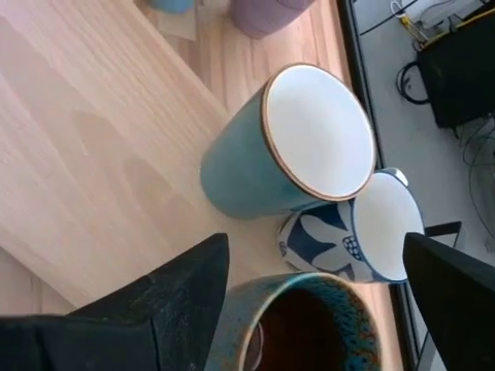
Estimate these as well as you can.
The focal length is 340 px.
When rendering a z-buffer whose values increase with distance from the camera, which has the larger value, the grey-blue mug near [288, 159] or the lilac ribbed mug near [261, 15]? the lilac ribbed mug
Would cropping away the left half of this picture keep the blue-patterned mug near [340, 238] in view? yes
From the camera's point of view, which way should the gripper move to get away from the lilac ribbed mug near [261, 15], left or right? right
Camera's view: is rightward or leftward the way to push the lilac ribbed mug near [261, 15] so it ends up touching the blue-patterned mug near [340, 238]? rightward
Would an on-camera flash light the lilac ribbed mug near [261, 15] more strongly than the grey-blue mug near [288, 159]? no
